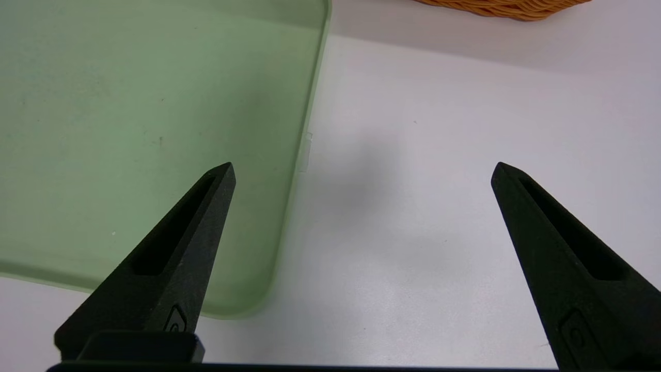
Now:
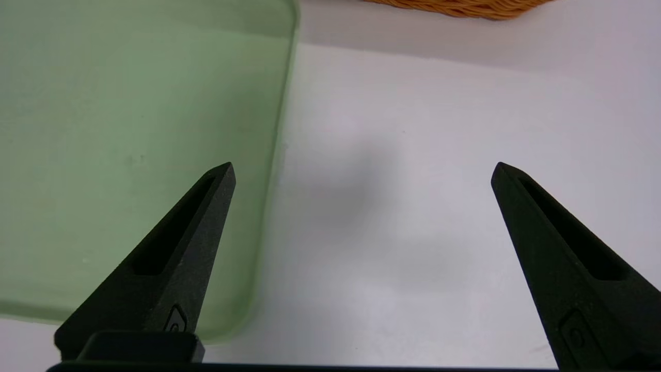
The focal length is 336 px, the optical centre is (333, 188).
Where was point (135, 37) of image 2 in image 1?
[169, 21]
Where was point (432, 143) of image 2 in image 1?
[455, 140]
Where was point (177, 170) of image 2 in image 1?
[204, 152]
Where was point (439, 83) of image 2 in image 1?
[465, 82]
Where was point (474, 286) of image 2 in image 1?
[488, 283]
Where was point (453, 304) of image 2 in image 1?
[466, 299]
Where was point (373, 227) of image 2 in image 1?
[392, 219]
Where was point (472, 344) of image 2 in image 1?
[483, 340]
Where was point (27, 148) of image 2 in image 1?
[62, 123]
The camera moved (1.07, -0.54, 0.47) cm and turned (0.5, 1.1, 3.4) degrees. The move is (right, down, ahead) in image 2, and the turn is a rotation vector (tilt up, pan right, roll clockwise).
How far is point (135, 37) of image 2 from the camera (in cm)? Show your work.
Same point in image 1: (169, 21)
Lens distortion: small
Without the rotation = (169, 21) rotated by (-0.5, -1.1, -3.4) degrees = (152, 33)
Shift in x = 152 - 135 = 17 px
Pixels from centre = 152 - 333 = -181 px
Depth = (focal length * move right - pixels from centre * move ahead) / shift = (336 * 1.07 - (-181) * 0.47) / 17 = (359.52 - (-85.07)) / 17 = 444.59 / 17 = 26.2 cm
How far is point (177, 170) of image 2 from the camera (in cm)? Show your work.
Same point in image 1: (204, 152)
Lens distortion: small
Without the rotation = (204, 152) rotated by (-0.5, -1.1, -3.4) degrees = (195, 163)
Shift in x = 195 - 177 = 18 px
Pixels from centre = 195 - 333 = -138 px
Depth = (focal length * move right - pixels from centre * move ahead) / shift = (336 * 1.07 - (-138) * 0.47) / 18 = (359.52 - (-64.86)) / 18 = 424.38 / 18 = 23.6 cm
